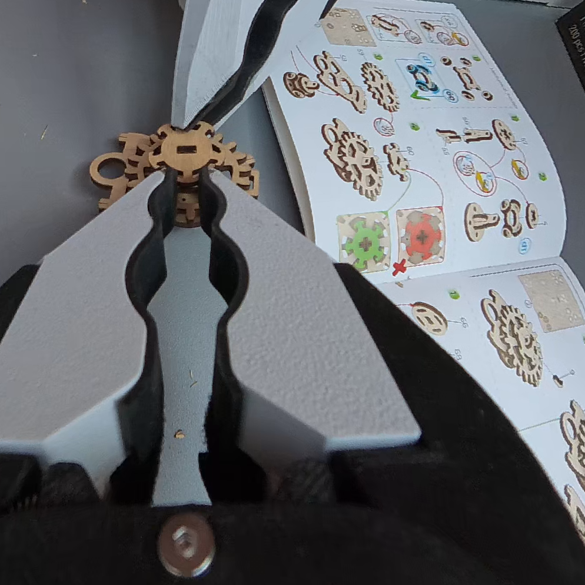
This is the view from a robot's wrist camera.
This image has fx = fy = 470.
I want to know how far pixel (350, 11) is from the camera.
[1] 157 mm [2] 235 mm
=> [2]
I want to know how far pixel (113, 436) is from the camera.
[1] 70 mm [2] 7 mm [3] 16 mm [4] 33 mm
=> [1]
I want to know how far pixel (212, 484) is from the camera.
[1] 163 mm [2] 83 mm
=> [1]
I want to know how far pixel (578, 29) is from the camera.
[1] 308 mm [2] 596 mm [3] 159 mm
=> [1]
I want to know how far pixel (299, 62) is from the camera.
[1] 206 mm [2] 383 mm
=> [1]
I want to know how far pixel (6, 119) is from the camera.
[1] 82 mm [2] 46 mm [3] 26 mm [4] 147 mm
=> [4]
Now find how far pixel (339, 293) is from pixel (212, 484).
[1] 59 mm [2] 99 mm [3] 35 mm
=> [2]
